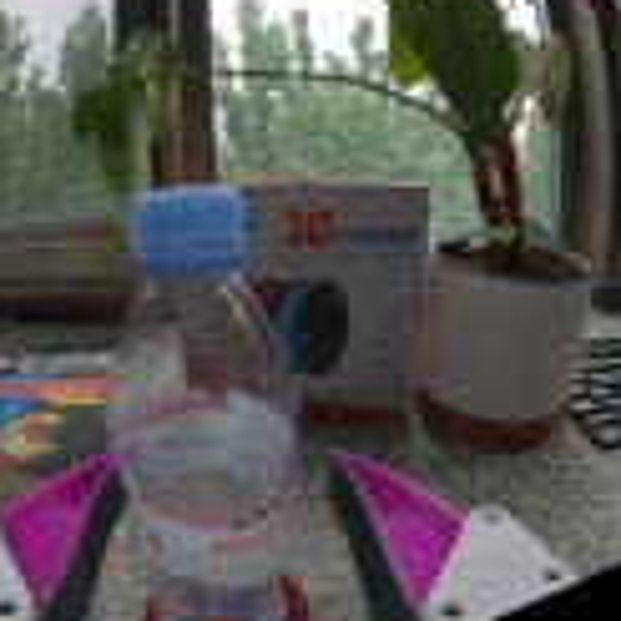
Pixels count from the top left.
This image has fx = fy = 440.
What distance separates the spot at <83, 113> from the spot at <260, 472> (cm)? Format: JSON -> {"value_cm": 25.9}
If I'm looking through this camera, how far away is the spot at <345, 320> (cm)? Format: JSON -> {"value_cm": 36.7}
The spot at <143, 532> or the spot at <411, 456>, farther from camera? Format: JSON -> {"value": "spot at <411, 456>"}
